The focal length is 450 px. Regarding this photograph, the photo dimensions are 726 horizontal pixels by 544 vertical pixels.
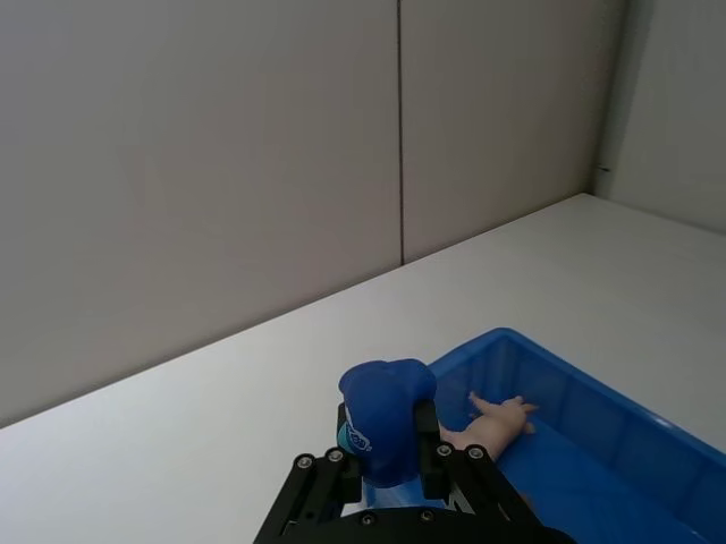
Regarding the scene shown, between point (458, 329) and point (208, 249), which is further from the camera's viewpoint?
point (458, 329)

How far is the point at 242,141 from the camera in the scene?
0.44 metres

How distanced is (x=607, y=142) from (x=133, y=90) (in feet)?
2.38

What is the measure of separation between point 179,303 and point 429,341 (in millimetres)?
268

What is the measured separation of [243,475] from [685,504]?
1.041ft

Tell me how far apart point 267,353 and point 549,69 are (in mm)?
559

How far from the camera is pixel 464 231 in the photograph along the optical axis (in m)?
0.69

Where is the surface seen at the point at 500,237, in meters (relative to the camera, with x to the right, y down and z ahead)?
(0.210, -0.043, 0.693)

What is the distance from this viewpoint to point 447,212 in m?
0.65

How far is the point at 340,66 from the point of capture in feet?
1.52

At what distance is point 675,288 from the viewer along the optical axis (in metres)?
0.55

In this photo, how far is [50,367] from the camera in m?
0.42

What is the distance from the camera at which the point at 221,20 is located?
15.15 inches

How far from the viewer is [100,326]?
1.410 ft

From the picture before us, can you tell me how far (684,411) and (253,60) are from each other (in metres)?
0.50

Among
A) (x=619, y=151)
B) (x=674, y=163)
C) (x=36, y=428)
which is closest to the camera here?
(x=36, y=428)

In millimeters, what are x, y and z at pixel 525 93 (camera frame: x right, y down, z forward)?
(231, -247, 640)

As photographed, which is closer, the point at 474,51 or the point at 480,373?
the point at 480,373

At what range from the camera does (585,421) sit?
341 millimetres

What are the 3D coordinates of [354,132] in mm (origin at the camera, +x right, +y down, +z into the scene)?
(-12, -151, 506)

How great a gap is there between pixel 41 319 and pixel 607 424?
48.0 centimetres

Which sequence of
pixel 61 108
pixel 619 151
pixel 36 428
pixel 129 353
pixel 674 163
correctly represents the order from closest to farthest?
pixel 61 108, pixel 36 428, pixel 129 353, pixel 674 163, pixel 619 151

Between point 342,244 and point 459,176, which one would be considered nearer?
point 342,244
